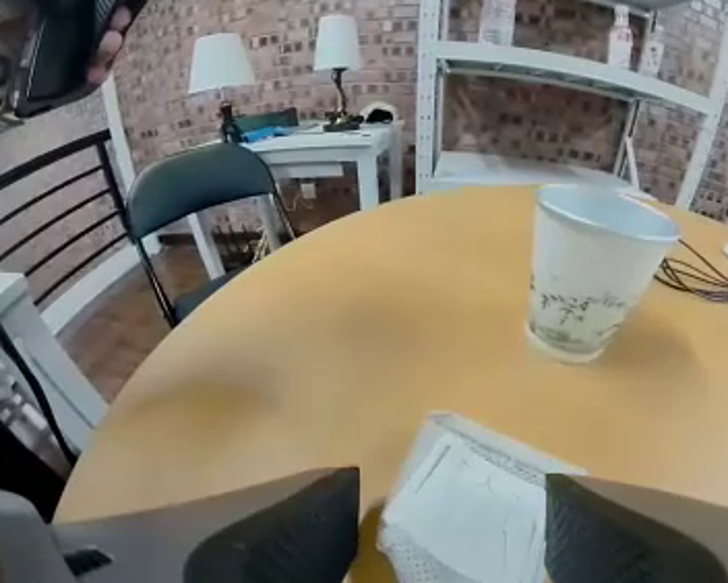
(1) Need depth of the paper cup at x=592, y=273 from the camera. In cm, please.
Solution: 11.4 cm
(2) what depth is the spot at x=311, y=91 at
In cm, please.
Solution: 157.2 cm
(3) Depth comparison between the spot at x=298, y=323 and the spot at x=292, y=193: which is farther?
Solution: The spot at x=292, y=193
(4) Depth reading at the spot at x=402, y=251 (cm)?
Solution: 28.3 cm
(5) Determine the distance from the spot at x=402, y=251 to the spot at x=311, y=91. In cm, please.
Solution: 167.0 cm
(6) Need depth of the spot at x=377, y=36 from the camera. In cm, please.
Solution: 132.0 cm
